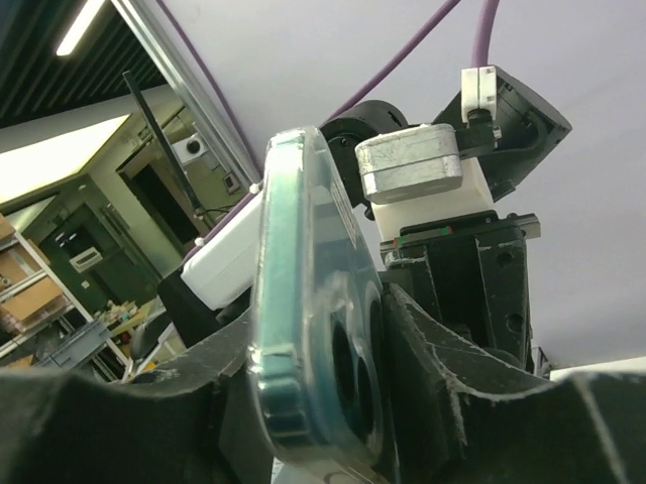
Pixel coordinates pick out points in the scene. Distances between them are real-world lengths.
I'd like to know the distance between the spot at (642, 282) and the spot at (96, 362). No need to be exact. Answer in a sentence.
I get 3.6 metres.
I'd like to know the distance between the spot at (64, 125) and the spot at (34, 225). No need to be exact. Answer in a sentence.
I get 1.1 metres.
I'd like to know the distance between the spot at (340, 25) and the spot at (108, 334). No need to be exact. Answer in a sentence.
I get 3.3 metres.
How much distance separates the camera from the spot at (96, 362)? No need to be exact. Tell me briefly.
About 3.3 metres from the camera.
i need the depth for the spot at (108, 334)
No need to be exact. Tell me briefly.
Depth: 3.3 metres.
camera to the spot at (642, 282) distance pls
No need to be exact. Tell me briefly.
Approximately 0.6 metres.
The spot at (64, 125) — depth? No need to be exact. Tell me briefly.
4.0 metres, roughly.
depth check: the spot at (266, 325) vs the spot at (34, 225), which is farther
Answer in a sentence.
That's the spot at (34, 225).
